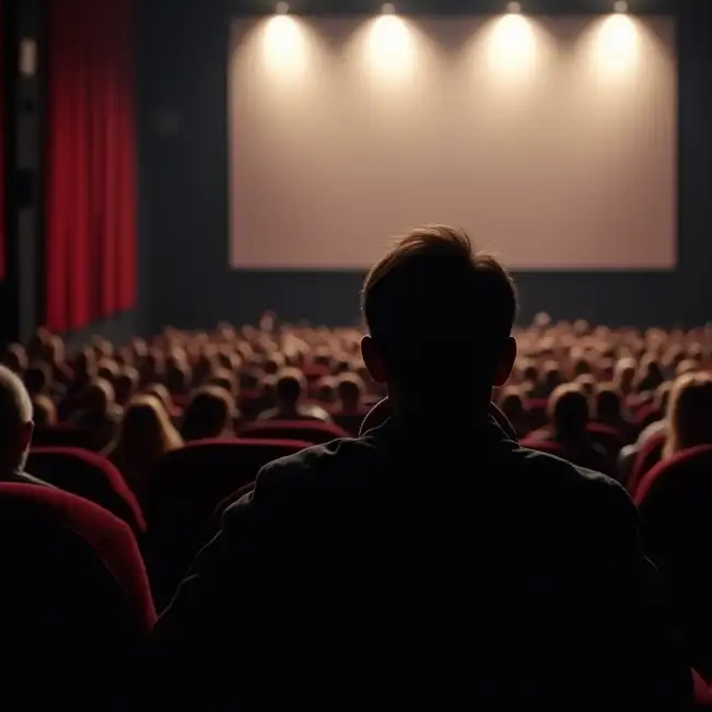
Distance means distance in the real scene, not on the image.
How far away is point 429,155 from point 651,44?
3.61 m

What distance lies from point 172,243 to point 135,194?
1.19 meters

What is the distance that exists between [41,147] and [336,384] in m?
8.91

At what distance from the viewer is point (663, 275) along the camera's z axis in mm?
22023

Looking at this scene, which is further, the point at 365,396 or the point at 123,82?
the point at 123,82

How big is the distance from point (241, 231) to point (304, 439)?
17.2 meters

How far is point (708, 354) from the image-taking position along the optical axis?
39.1 ft

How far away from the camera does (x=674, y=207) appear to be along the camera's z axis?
21.2m

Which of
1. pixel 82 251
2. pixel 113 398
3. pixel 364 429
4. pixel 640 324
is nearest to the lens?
pixel 364 429

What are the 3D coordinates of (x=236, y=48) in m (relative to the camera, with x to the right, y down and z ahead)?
(-1.75, -4.50, 21.40)

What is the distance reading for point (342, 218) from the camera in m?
21.5

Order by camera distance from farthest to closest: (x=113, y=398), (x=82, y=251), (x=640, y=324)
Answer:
(x=640, y=324) → (x=82, y=251) → (x=113, y=398)

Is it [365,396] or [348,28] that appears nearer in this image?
[365,396]

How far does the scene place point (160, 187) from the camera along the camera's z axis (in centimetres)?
2278

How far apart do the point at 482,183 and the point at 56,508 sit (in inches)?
767

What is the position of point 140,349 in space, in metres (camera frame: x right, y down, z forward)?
(-1.83, -0.06, 12.58)

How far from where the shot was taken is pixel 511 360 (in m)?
1.75

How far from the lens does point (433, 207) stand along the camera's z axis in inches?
839

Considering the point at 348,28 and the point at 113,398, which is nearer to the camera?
the point at 113,398

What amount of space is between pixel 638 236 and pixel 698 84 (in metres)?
2.64

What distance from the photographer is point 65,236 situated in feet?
57.3

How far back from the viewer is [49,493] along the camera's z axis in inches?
83.9

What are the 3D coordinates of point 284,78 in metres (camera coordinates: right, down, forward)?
(-1.04, -4.06, 21.32)
